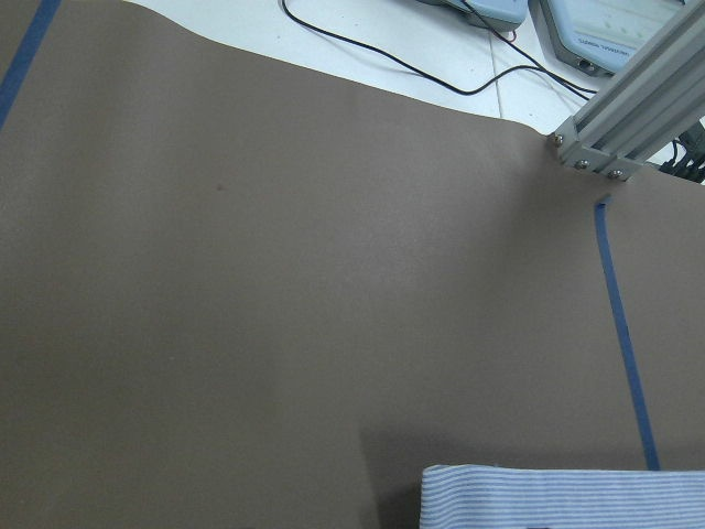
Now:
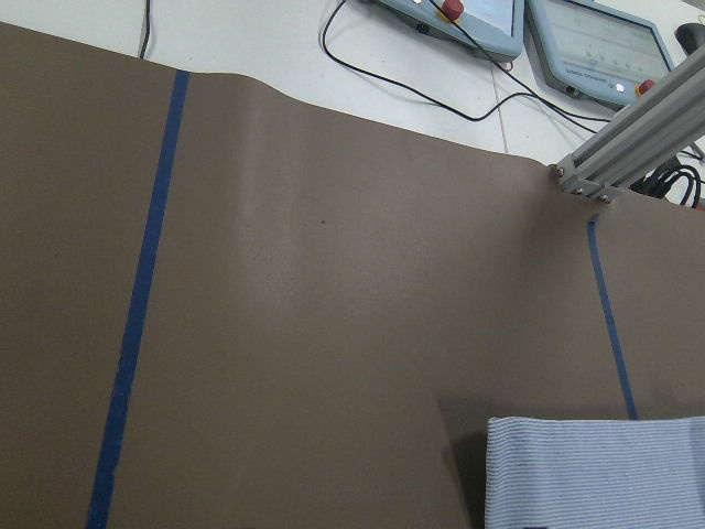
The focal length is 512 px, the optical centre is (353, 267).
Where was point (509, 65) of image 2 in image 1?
[512, 35]
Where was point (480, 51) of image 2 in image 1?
[475, 16]
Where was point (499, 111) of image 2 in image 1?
[497, 85]
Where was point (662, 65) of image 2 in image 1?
hidden
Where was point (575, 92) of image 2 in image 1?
[591, 66]
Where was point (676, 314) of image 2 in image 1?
out of view
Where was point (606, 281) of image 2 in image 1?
[618, 280]
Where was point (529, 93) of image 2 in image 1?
[534, 66]
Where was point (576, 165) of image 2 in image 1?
[579, 130]
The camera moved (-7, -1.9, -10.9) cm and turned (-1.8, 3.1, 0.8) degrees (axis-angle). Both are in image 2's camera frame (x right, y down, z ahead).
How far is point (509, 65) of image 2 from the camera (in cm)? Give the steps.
Match in image 1: (512, 35)
Lens distortion: small
Corrected for the turn = (512, 35) rotated by (1.8, -3.1, -0.8) degrees = (481, 17)
Parallax in y = 17 - 65 = -48 px
Pixels from centre = 17 - 267 = -250 px
Depth = (focal length * move down - pixels from centre * move ahead) / parallax = (512 * (-1.9) - (-250) * (-10.9)) / (-48) = (-972.8 - 2725) / (-48) = -3697.8 / (-48) = 77.0 cm
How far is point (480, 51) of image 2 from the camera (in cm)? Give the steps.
Match in image 1: (475, 16)
Lens distortion: small
Corrected for the turn = (475, 16) rotated by (1.8, -3.1, -0.8) degrees = (444, -3)
Parallax in y = -3 - 51 = -54 px
Pixels from centre = -3 - 267 = -270 px
Depth = (focal length * move down - pixels from centre * move ahead) / parallax = (512 * (-1.9) - (-270) * (-10.9)) / (-54) = (-972.8 - 2943) / (-54) = -3915.8 / (-54) = 72.5 cm
